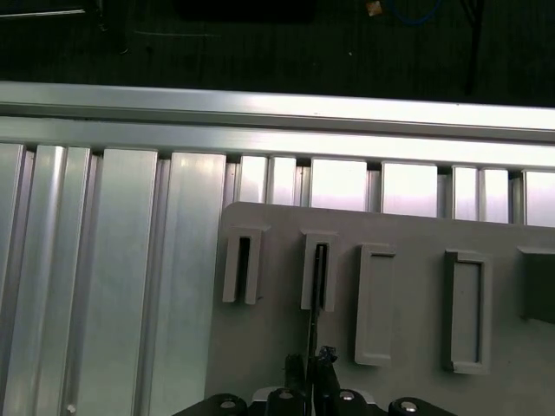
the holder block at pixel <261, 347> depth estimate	18 centimeters
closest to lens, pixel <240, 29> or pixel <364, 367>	Pixel <364, 367>
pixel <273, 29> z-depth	103 centimeters
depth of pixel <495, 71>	102 centimeters
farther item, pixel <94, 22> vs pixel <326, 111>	Pixel <94, 22>
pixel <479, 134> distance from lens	19 centimeters
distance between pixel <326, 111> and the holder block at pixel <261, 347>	13 centimeters
